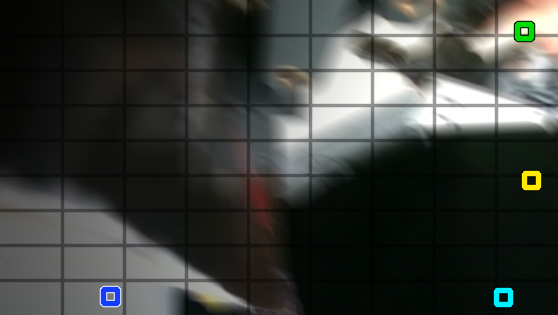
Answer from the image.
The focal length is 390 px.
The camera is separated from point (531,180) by 1.17 metres.
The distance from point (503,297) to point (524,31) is 1.08 metres.
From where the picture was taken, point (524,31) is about 0.25 metres away.
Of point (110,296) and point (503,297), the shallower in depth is point (503,297).
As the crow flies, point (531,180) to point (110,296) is 1.52 metres.
